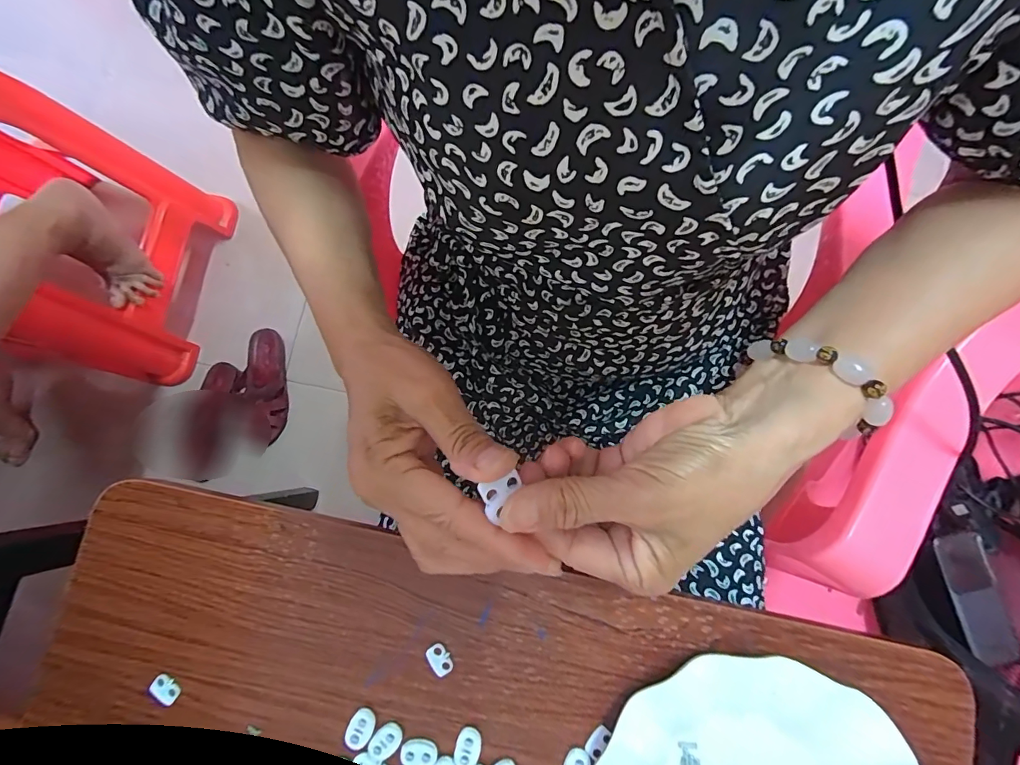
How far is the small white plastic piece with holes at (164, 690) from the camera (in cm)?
28.8
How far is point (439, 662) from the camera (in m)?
0.28
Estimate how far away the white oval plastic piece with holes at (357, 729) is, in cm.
27.9
